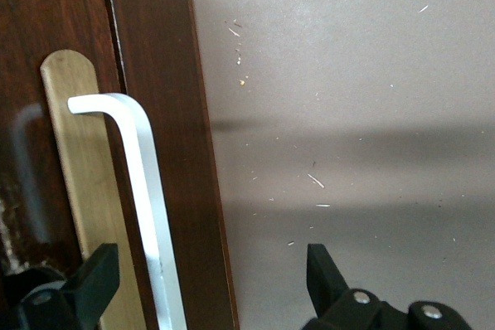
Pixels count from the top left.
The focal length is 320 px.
What about the white handle, within 200 mm of the jaw tips?
yes
